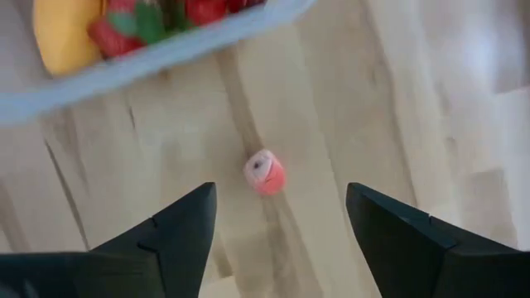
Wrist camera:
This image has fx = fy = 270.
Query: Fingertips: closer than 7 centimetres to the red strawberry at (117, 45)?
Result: No
